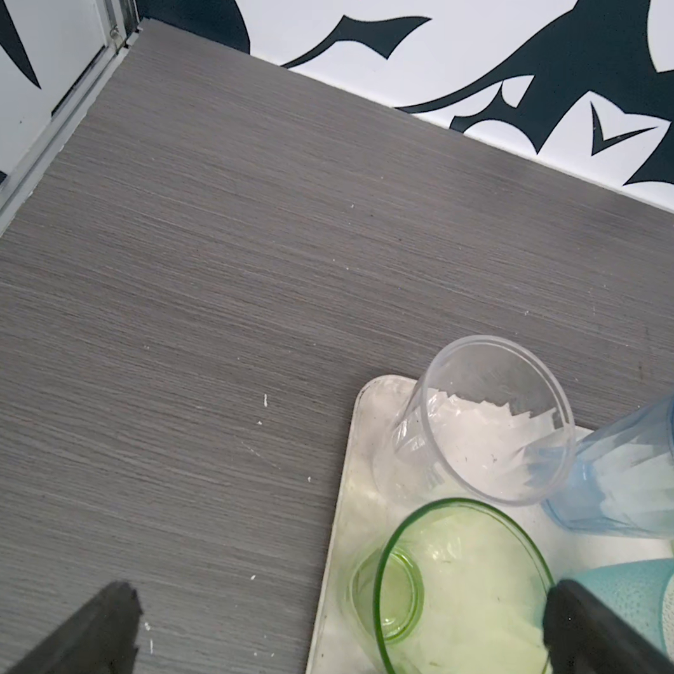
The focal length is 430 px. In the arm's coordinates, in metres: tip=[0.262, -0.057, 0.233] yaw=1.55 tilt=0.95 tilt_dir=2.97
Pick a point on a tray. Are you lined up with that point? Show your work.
Tray: at (342, 668)
Spot straight below the gripper: (266, 599)
Offset right in the image: about 0.051 m
Offset up in the image: about -0.037 m
Image right, in the arm's axes = (cos(yaw), sin(yaw)) = (cos(1.55), sin(1.55)) = (0.021, 1.000)
Image up, in the arm's axes = (-sin(yaw), cos(yaw)) = (-1.000, 0.021)
Move = offset right * image right + offset up * image up = 0.051 * (0.021, 1.000) + (-0.037) * (-1.000, 0.021) = (0.038, 0.050) m
Target = tip + move = (0.262, -0.057) + (0.038, 0.050) = (0.300, -0.007) m
Length of the move = sqrt(0.038^2 + 0.050^2) = 0.063 m
Lined up (within 0.02 m)? 0.063 >= 0.02, so no
